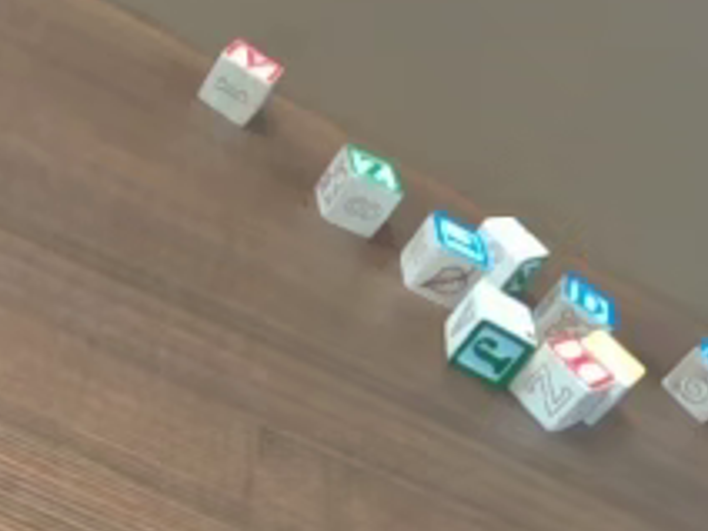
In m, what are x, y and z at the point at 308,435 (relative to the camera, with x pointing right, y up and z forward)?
(-0.018, -0.062, 0.406)

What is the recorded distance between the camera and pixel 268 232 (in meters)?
0.50

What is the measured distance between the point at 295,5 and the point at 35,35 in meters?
0.16

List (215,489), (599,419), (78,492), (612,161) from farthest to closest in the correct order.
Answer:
(612,161)
(599,419)
(215,489)
(78,492)

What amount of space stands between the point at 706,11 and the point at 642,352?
0.19 meters

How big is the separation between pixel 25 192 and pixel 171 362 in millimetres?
94

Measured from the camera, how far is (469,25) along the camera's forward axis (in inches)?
24.19

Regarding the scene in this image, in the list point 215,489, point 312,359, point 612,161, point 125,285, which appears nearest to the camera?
point 215,489

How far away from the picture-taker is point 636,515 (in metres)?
0.49

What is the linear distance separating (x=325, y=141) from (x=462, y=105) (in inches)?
3.53

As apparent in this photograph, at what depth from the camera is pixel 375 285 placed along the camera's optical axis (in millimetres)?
518

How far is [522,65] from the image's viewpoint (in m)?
0.63

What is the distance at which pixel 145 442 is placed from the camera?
1.159 feet

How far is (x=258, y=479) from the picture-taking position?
371 millimetres

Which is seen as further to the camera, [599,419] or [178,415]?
[599,419]

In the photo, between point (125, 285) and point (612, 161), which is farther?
point (612, 161)

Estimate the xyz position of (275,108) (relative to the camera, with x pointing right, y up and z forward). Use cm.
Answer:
(-4.5, 8.9, 60.9)

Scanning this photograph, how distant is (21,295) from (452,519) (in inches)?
7.03

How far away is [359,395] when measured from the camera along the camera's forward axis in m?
0.44

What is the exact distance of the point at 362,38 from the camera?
61.9cm

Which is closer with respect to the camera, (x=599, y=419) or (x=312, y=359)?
(x=312, y=359)

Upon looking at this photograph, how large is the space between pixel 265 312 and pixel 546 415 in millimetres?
145

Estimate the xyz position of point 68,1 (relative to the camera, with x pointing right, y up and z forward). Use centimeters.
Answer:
(-15.5, 14.3, 56.9)
